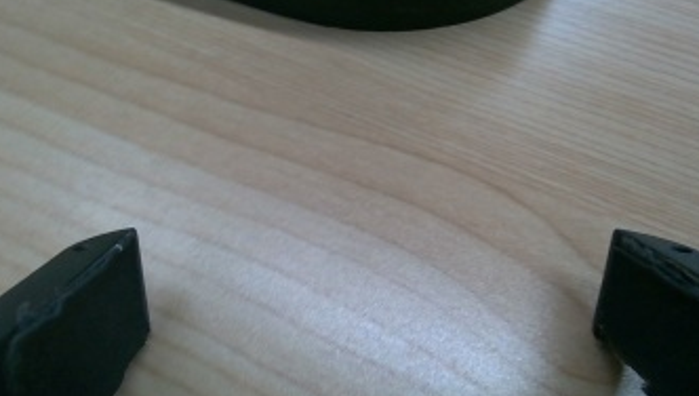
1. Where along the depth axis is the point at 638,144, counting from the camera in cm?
Approx. 12.3cm
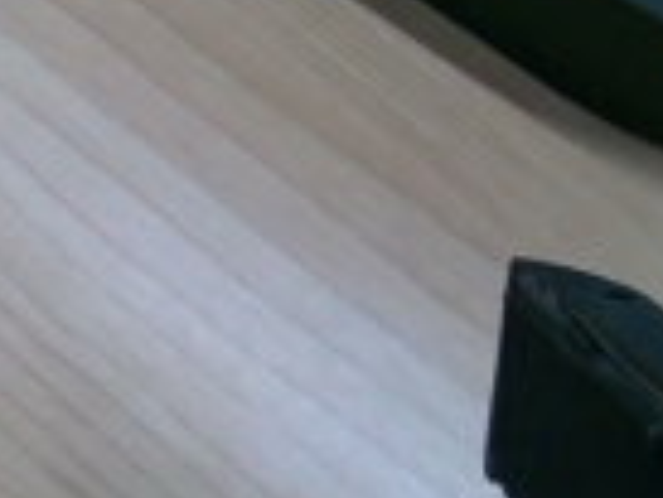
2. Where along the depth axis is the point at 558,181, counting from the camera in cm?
Approx. 19.9cm
